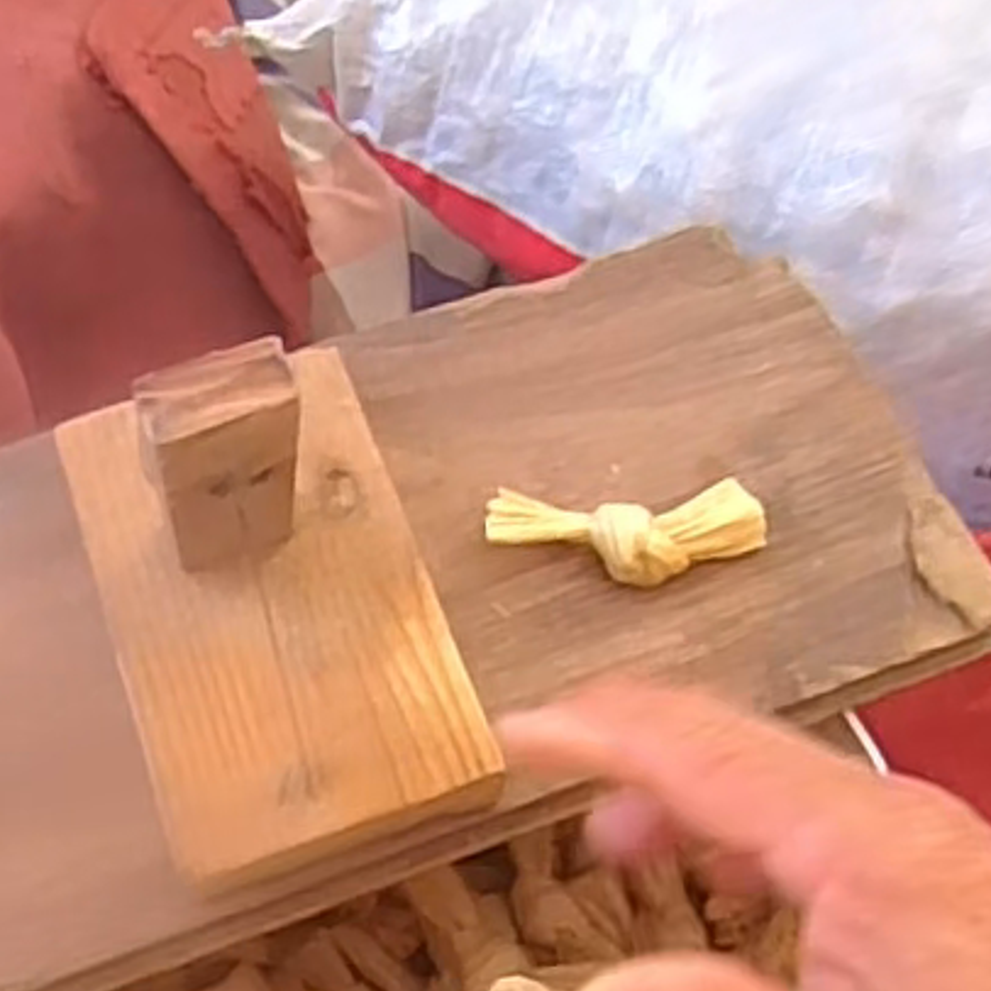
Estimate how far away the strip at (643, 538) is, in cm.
40.9
